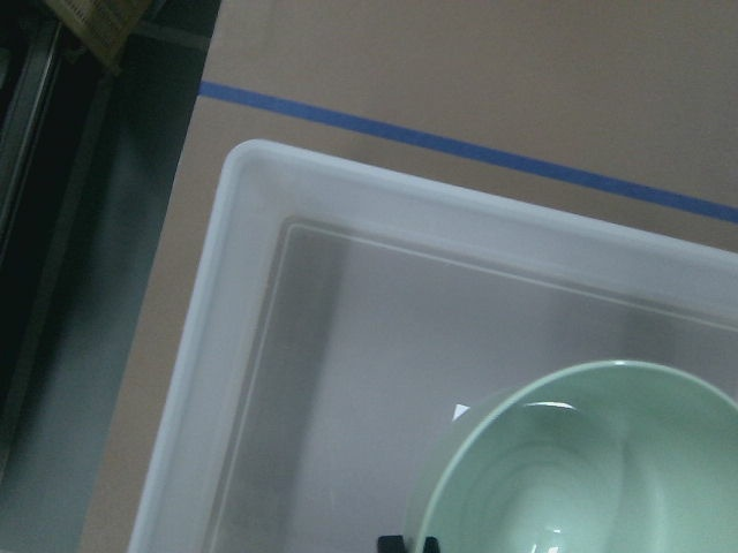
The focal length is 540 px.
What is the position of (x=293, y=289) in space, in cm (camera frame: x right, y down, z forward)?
(-4.4, 0.6, 31.3)

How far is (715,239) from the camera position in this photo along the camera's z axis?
31.3 cm

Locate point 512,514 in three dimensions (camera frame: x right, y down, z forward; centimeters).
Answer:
(6.1, 10.1, 23.0)

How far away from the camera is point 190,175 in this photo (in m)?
0.32

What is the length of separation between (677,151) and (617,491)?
8.08 inches

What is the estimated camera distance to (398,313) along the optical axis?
312 millimetres

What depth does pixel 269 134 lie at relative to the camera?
32.2 centimetres

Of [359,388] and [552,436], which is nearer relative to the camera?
[552,436]

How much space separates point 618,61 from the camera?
32.1 cm

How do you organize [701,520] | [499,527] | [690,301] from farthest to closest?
1. [690,301]
2. [499,527]
3. [701,520]

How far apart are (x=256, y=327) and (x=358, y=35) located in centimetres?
18.7

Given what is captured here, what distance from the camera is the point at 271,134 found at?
1.057ft

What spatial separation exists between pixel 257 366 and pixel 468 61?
0.724ft

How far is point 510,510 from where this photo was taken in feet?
0.76

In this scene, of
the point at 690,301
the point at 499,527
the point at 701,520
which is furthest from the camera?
the point at 690,301

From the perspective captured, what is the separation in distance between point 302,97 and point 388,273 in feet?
0.39

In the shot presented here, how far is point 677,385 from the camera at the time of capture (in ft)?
0.61

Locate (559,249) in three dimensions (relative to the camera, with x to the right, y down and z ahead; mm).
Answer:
(105, -17, 296)

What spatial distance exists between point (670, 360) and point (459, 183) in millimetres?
157

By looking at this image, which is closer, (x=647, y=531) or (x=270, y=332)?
(x=647, y=531)

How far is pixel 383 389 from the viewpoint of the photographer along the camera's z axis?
1.006 ft

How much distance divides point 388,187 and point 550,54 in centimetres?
14.7
